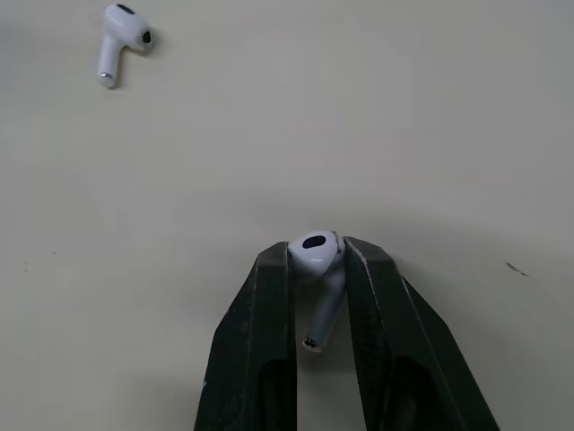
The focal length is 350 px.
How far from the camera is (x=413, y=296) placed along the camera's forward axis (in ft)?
0.227

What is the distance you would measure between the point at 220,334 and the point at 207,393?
0.43 inches

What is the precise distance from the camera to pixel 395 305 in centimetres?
6.7

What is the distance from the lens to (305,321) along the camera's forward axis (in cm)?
9.5

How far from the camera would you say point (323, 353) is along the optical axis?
98 millimetres

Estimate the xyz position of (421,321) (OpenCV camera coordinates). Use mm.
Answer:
(25, 19, 65)

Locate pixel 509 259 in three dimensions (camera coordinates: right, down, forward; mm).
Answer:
(68, 13, 107)

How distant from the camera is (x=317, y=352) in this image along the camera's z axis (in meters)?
0.097

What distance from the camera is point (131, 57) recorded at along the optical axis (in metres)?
0.143

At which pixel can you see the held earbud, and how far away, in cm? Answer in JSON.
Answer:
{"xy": [316, 259], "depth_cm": 9.0}

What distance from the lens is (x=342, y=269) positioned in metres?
0.092

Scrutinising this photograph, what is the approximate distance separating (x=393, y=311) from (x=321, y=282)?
3.1 cm

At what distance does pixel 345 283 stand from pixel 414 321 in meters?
0.028

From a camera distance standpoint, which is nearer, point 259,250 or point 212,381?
point 212,381

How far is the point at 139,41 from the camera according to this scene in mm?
137

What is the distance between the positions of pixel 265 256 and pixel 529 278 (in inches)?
3.23

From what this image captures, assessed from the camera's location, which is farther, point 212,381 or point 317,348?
point 317,348
